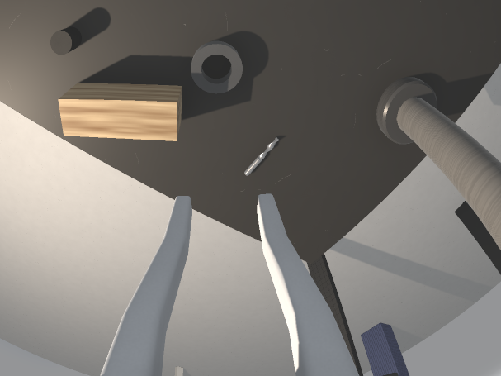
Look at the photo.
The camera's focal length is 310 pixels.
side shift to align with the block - Left 100 millimeters.
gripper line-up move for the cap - Left 163 millimeters and up 49 millimeters.
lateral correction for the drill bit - Right.
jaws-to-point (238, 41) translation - Right 18 millimeters, up 32 millimeters and forward 229 millimeters.
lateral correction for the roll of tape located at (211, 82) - Left.
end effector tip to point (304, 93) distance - 252 millimeters.
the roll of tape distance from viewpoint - 320 millimeters.
